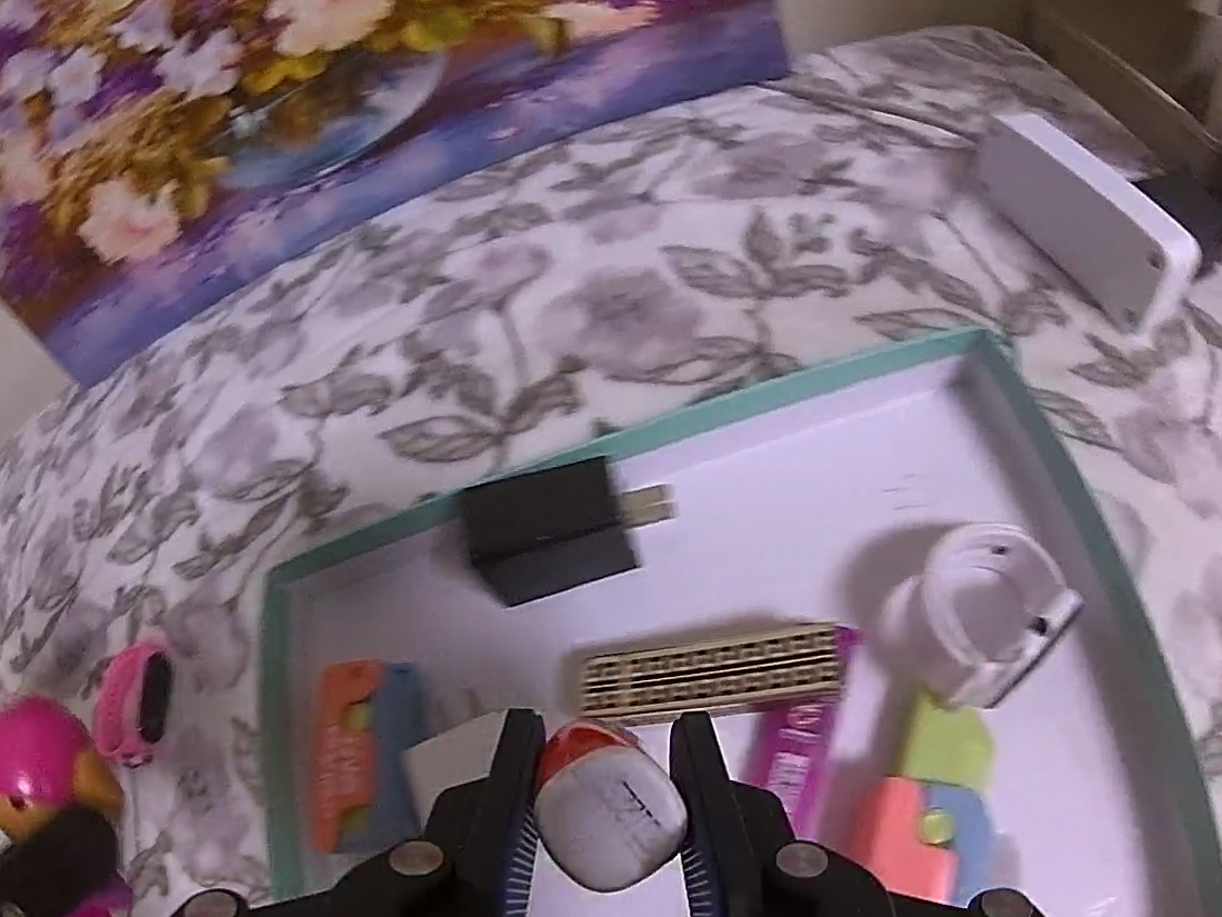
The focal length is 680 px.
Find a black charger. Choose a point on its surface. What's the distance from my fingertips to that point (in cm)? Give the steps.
Where the fingertips would meet: at (604, 738), depth ≈ 12.9 cm
Black charger: at (554, 538), depth ≈ 21.0 cm
Ahead = object depth - fingertip depth = 21.0 - 12.9 = 8.1 cm
Right of the fingertips ≈ -1.5 cm
Down from the fingertips ≈ -4.0 cm
Total distance = √(ahead² + right² + down²) = √(8.1² + (-1.5)² + (-4.0)²) = 9.2 cm
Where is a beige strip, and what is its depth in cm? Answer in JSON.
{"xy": [710, 668], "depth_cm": 19.5}
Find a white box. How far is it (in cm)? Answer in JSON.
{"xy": [1088, 210], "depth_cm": 20.5}
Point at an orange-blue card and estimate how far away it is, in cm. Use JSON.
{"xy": [360, 768], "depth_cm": 21.4}
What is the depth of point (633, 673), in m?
0.206
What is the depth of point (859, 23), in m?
0.356
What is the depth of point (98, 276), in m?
0.372
